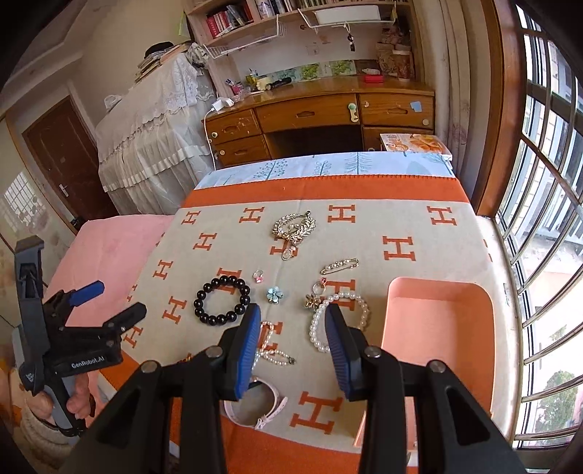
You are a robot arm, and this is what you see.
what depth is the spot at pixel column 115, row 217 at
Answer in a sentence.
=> The camera sees the spot at pixel column 115, row 217 at a depth of 40.1 inches.
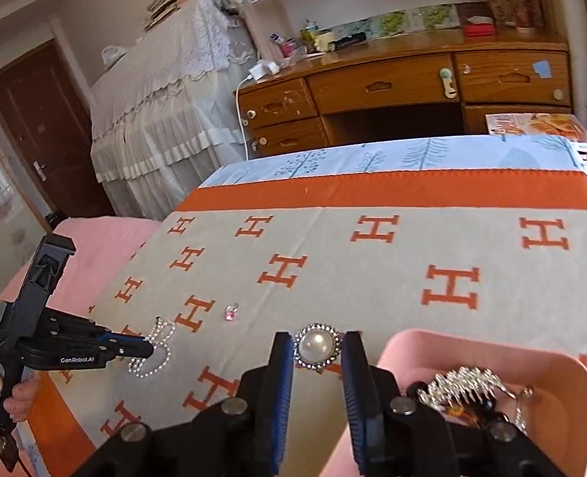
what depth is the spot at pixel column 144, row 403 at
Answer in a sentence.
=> The camera sees the spot at pixel column 144, row 403 at a depth of 10.7 inches.
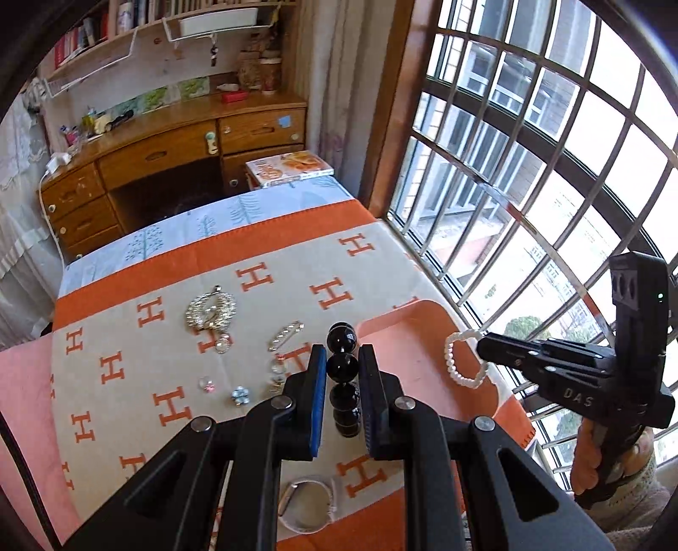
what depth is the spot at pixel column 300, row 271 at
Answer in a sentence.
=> The camera sees the spot at pixel column 300, row 271 at a depth of 15.2 inches.
